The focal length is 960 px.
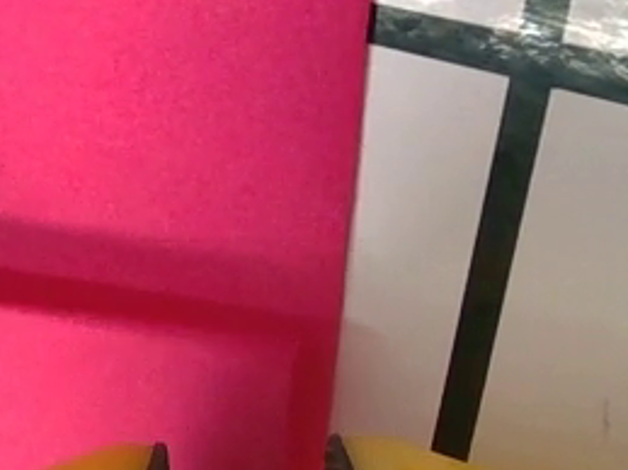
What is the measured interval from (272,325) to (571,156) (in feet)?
0.120

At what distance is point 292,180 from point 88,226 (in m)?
0.026

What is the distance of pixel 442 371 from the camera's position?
98 millimetres

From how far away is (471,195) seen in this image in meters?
0.092

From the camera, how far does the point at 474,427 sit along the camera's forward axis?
0.097 meters

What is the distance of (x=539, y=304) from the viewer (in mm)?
91

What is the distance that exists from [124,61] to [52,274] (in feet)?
0.090

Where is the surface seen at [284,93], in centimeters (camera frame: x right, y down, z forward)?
(-0.3, -1.5, 10.0)

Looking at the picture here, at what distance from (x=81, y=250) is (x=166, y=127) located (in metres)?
0.019

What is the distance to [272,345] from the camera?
0.330 feet

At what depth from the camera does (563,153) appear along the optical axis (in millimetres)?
87

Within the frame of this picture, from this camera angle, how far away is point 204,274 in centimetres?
10.8

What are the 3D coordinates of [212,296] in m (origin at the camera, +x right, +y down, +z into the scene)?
(-0.012, 0.007, 0.108)

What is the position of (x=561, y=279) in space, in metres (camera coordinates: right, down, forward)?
(0.022, 0.004, 0.089)

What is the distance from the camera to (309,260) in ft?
0.339

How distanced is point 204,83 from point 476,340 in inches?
1.53

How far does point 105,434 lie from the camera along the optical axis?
0.107m

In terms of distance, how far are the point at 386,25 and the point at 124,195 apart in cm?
3.6
